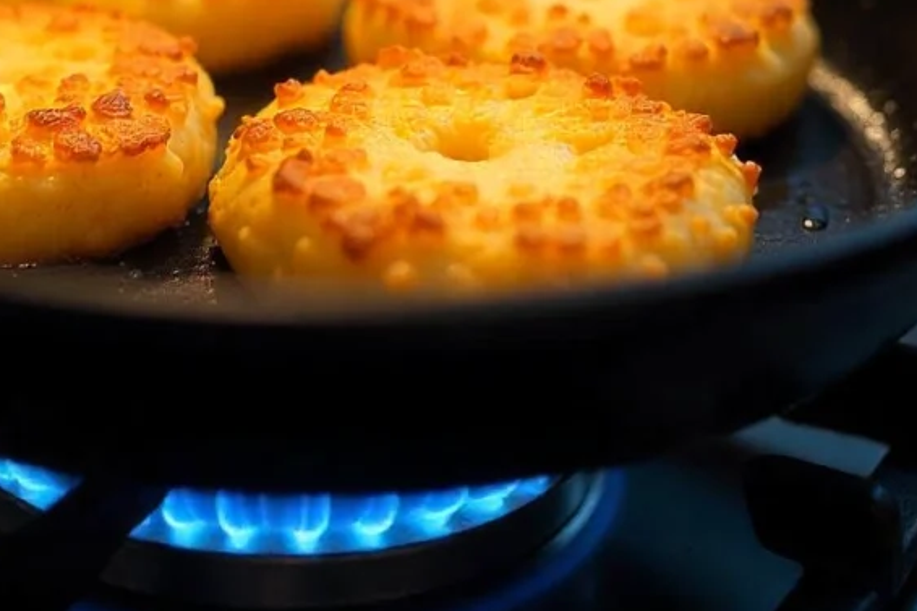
<question>Compute the real length of the golden hash brown patty at (478, 179). I need it in m.</question>
<answer>0.089m</answer>
<question>Distance, the burner ring at (307, 566) to the gas stove burner at (303, 535) in m?</question>
<answer>0.005m</answer>
<question>What's the depth to the burner ring at (307, 566) in m?</question>
<answer>0.421m</answer>
